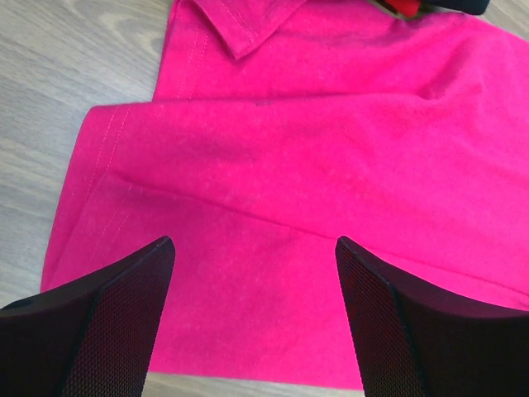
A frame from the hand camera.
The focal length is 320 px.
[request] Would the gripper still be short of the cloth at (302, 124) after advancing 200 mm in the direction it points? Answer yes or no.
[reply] no
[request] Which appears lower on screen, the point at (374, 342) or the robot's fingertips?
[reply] the point at (374, 342)
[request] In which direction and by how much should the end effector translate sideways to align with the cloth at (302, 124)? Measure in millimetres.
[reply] right by 30
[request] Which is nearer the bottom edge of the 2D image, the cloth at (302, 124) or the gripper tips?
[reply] the gripper tips
